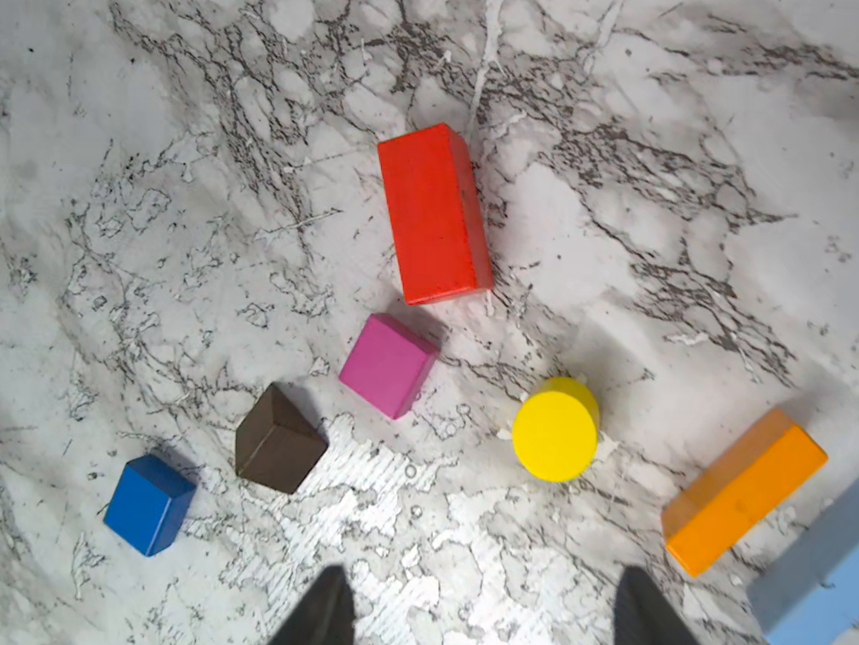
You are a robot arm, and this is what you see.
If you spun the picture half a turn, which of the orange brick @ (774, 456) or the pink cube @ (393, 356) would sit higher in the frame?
The orange brick.
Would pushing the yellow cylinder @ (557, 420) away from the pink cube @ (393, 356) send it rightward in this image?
Yes.
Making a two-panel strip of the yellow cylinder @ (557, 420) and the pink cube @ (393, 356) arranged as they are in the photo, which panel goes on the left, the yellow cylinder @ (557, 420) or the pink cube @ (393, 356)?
The pink cube.
